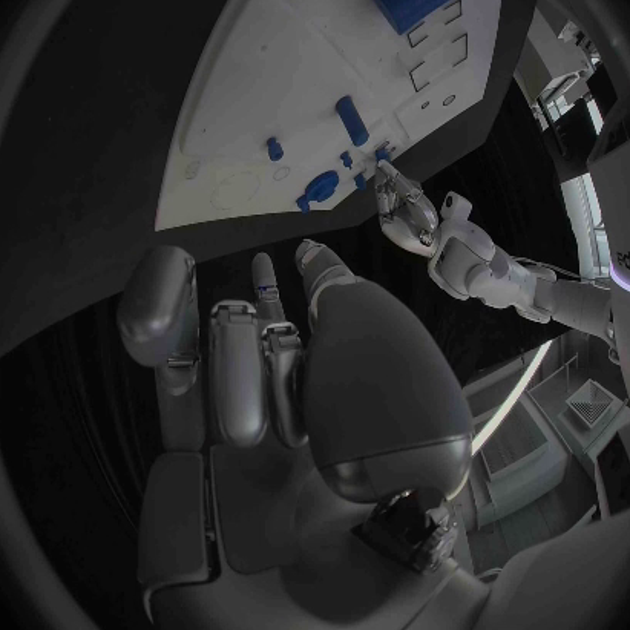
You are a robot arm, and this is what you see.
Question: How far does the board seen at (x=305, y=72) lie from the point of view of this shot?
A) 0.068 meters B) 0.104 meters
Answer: B) 0.104 meters

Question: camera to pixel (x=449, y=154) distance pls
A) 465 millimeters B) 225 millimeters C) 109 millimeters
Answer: A) 465 millimeters

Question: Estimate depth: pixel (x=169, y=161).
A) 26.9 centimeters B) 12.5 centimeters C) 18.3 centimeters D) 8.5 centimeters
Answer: B) 12.5 centimeters

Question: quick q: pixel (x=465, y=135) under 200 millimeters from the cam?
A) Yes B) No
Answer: B) No

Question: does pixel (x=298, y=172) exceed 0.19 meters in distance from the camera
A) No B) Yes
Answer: B) Yes

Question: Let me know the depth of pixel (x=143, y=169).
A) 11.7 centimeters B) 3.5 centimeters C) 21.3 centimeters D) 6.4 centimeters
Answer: A) 11.7 centimeters

